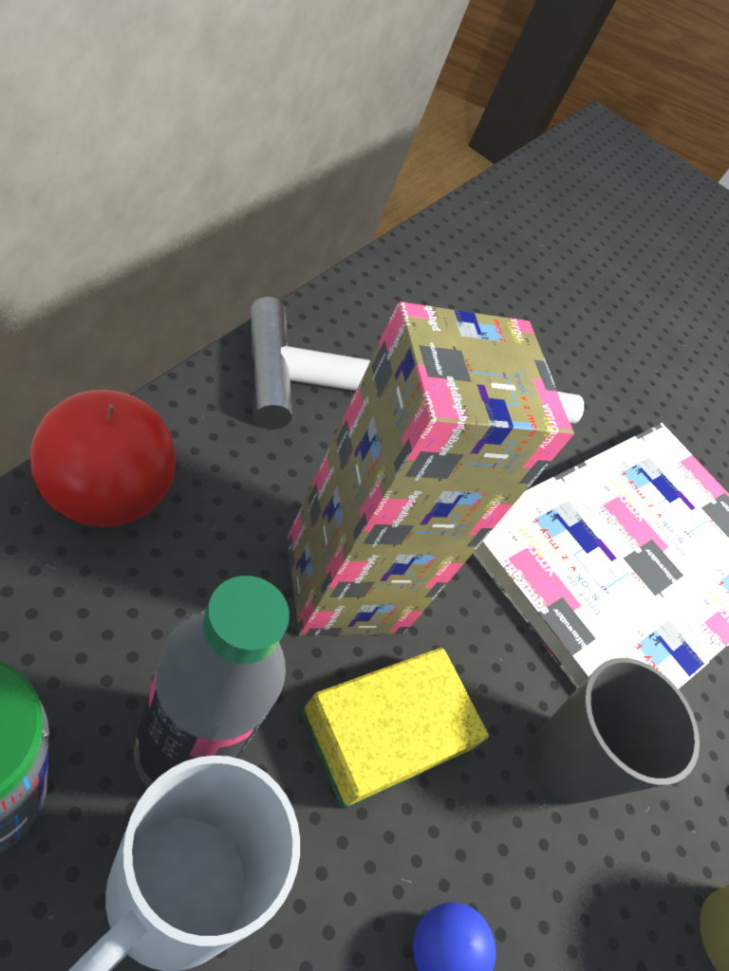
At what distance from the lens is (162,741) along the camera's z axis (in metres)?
0.34

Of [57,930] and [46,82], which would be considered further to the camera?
[46,82]

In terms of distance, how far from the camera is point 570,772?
435 millimetres

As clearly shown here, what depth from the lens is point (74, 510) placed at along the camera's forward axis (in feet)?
1.41

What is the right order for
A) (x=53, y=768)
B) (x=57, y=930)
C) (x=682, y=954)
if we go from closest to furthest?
(x=57, y=930), (x=53, y=768), (x=682, y=954)

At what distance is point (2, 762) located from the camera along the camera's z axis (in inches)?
11.52

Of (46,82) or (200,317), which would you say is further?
(200,317)

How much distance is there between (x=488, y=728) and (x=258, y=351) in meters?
0.30

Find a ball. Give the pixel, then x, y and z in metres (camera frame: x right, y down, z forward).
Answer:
(454,940), at (0.042, 0.213, 0.362)

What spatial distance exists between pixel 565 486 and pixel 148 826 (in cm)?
37.9

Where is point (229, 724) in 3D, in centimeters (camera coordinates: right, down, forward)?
(-5.4, 9.5, 30.8)

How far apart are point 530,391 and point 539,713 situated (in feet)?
0.80

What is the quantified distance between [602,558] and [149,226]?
1.987ft

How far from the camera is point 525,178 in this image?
90.0 cm

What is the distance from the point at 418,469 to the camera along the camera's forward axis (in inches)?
13.41

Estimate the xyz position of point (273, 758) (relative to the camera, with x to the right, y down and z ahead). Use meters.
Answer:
(-0.049, 0.148, 0.422)

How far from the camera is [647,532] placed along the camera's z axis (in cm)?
59.7

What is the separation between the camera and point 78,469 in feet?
1.36

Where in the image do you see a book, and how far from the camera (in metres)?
[621,559], 0.570 metres
